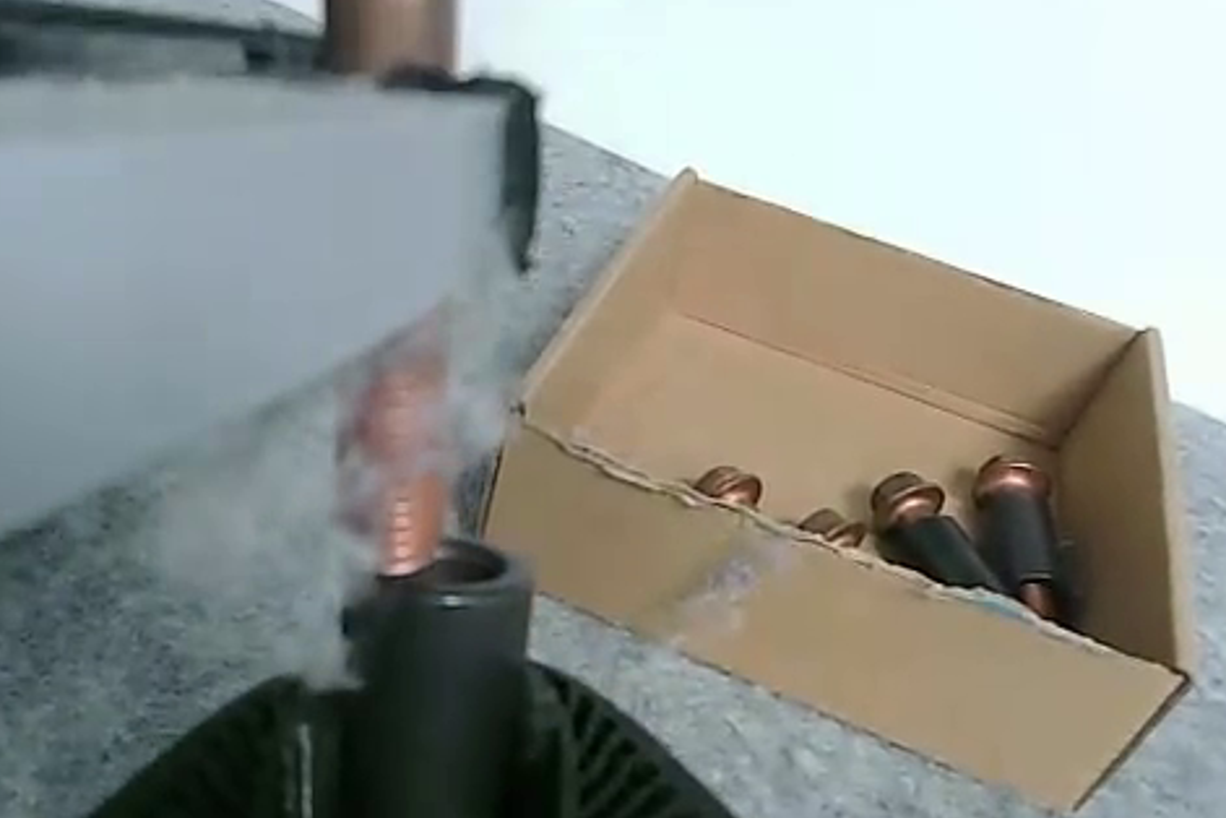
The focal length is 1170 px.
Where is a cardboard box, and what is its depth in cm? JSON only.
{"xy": [774, 342], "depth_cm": 39.4}
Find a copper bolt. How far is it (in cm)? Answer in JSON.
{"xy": [732, 478], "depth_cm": 30.8}
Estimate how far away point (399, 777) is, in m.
0.11
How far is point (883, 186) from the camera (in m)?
0.45
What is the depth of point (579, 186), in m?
0.47
